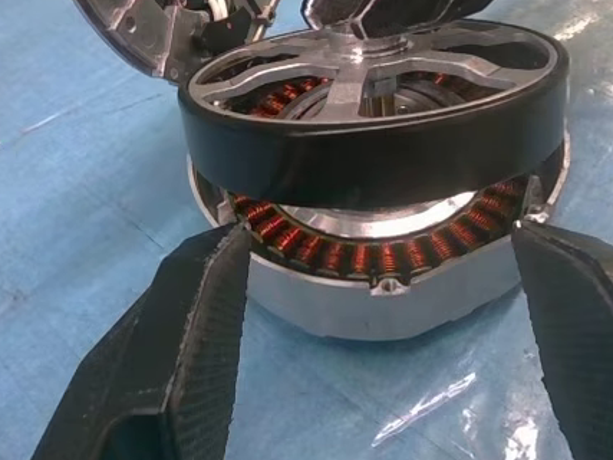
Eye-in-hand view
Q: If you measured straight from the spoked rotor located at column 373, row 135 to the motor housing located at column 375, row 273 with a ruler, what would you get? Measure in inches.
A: 1.6 inches.
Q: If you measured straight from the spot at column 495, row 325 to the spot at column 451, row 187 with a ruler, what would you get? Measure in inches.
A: 2.4 inches.
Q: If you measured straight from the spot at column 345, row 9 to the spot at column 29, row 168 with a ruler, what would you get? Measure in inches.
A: 5.3 inches.
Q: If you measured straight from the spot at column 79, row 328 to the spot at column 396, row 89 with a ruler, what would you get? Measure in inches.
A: 4.1 inches.
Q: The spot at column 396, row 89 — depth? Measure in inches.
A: 5.1 inches.
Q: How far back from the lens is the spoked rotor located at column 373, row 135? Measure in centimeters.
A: 8.9 centimeters.
